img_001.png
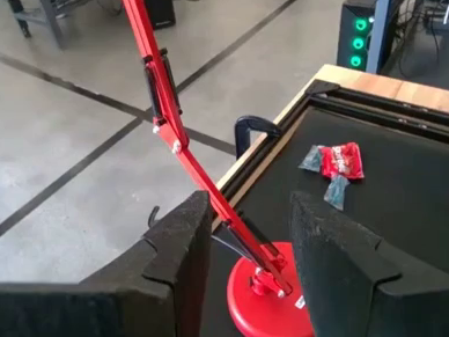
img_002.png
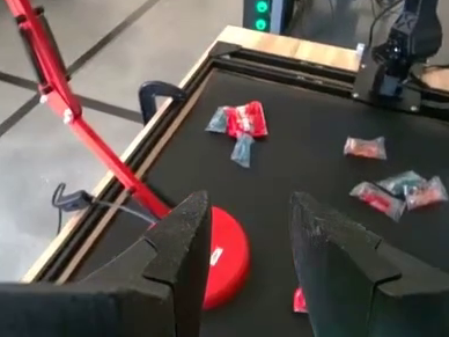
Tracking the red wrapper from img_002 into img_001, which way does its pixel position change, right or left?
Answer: Right.
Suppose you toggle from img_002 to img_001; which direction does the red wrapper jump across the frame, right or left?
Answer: Right.
